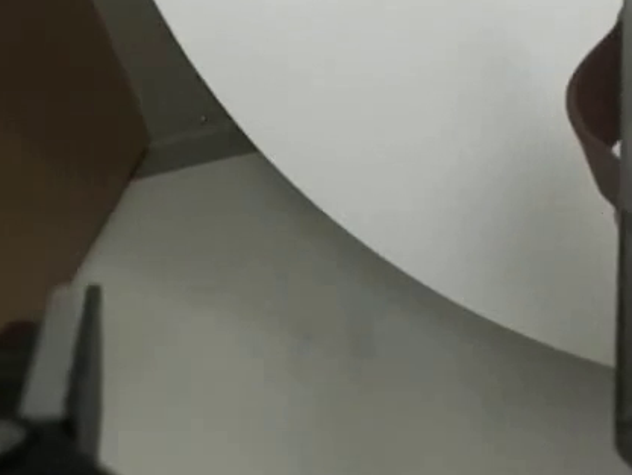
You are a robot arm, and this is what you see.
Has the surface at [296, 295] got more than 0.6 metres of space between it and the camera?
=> yep
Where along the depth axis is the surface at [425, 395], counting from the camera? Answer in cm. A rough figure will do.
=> 90
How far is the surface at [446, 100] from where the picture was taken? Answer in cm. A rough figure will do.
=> 70
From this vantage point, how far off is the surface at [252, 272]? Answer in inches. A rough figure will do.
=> 45
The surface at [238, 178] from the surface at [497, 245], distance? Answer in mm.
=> 617
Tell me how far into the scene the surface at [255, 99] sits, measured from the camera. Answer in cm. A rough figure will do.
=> 72
